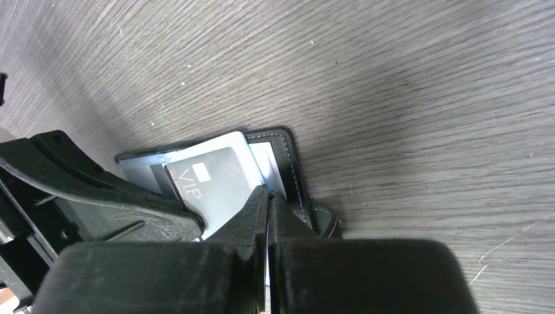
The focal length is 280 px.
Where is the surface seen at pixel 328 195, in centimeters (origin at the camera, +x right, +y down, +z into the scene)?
(2.6, 1.7, 13.7)

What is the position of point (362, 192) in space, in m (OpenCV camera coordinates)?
(0.040, 0.014, 0.127)

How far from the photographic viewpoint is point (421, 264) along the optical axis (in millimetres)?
33

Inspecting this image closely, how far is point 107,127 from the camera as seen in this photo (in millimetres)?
213

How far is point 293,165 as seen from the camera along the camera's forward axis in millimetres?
136

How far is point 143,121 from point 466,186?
181 millimetres

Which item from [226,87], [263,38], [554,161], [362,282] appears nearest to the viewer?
[362,282]

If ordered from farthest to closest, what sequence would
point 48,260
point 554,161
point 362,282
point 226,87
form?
1. point 48,260
2. point 226,87
3. point 554,161
4. point 362,282

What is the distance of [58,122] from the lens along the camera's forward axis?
251 millimetres

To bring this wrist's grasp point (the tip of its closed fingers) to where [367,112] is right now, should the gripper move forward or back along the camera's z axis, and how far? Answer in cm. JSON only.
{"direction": "back", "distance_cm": 3.8}

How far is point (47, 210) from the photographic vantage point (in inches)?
6.41

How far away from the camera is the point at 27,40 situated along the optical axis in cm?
21.7

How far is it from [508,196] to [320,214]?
0.244 feet

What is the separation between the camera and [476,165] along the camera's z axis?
9.9 cm

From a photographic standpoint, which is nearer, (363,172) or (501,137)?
(501,137)

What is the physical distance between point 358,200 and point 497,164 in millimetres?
54

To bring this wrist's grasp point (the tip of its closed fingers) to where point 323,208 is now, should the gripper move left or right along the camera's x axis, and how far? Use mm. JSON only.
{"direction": "right", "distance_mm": 28}

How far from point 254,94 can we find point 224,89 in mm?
18

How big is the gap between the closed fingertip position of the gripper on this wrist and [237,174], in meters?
0.02

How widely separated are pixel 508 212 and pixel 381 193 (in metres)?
0.04

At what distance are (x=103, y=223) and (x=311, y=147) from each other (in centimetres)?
13.5

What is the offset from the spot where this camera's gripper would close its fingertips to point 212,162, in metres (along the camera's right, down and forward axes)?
(-0.032, -0.017, 0.010)

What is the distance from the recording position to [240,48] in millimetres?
127

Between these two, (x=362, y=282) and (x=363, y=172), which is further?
(x=363, y=172)

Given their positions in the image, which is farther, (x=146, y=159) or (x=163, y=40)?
(x=146, y=159)

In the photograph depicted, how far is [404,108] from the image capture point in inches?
4.08

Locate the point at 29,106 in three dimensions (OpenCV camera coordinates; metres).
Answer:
(-0.233, -0.052, 0.267)
